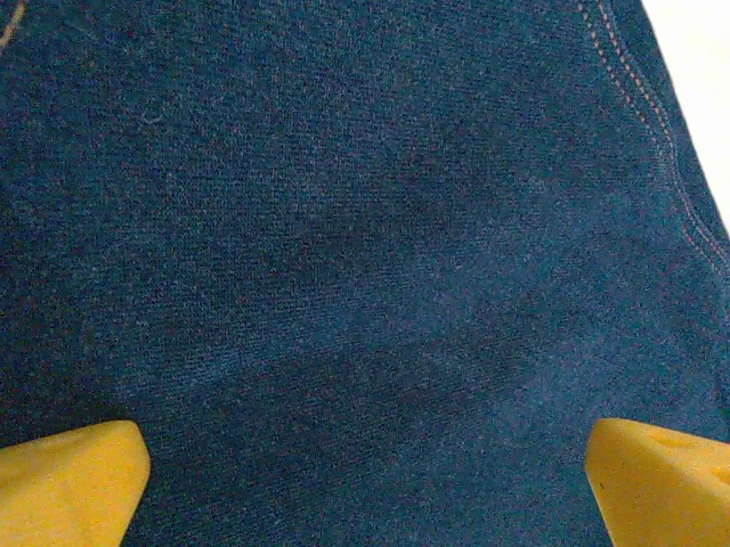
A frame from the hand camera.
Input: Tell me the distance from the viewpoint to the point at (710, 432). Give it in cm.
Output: 20.2 cm
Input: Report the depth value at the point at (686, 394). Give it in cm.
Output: 19.1 cm
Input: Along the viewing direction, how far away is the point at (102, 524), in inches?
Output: 3.2 in
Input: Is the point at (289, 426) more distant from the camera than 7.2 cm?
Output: yes
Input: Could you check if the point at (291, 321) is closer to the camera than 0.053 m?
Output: no
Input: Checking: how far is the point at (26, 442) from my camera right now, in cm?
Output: 8.5 cm
